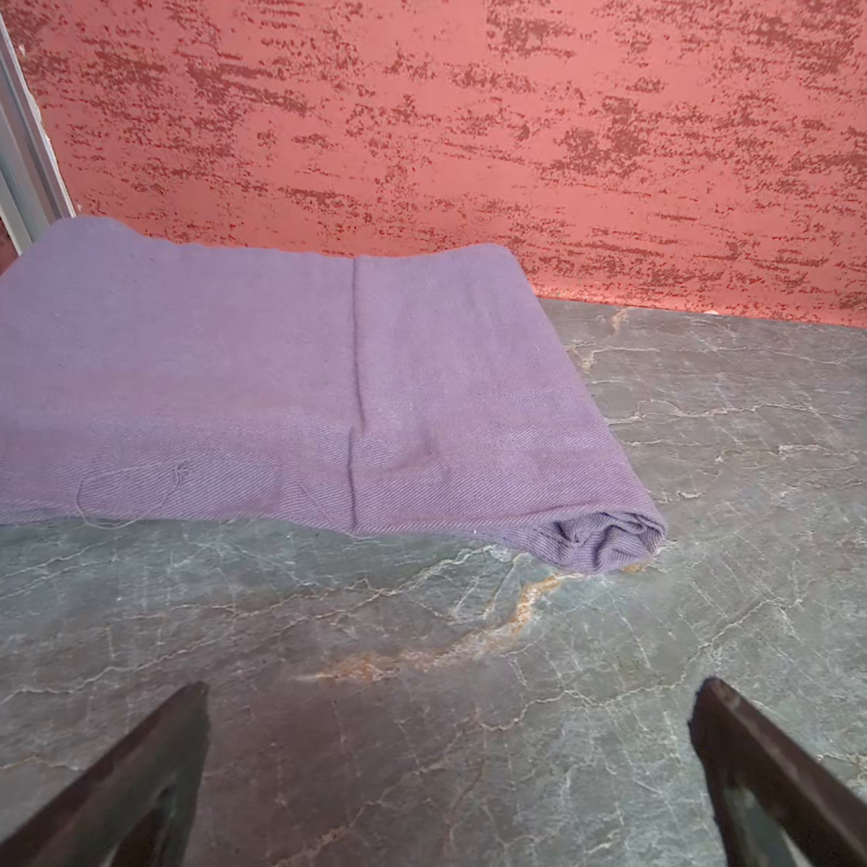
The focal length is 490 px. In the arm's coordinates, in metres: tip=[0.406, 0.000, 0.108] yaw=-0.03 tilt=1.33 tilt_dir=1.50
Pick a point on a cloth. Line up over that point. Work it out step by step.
Cloth: pixel (362, 395)
Spot straight below the gripper: (414, 835)
Error right in the picture ≈ -0.041 m
Error up in the picture ≈ 0.182 m
Picture right, in the arm's axes = (cos(yaw), sin(yaw)) = (cos(-0.03), sin(-0.03)) = (1.000, -0.030)
Picture up, in the arm's axes = (-sin(yaw), cos(yaw)) = (0.030, 1.000)
Move = error right × picture right + error up × picture up = -0.041 × (1.000, -0.030) + 0.182 × (0.030, 1.000) = (-0.036, 0.183) m
New position = tip + move = (0.406, 0.000) + (-0.036, 0.183) = (0.370, 0.183) m
Length of the move = √((-0.036)² + 0.183²) = 0.187 m
Lined up to begin with (within 0.02 m)? 0.187 ≥ 0.02, so no
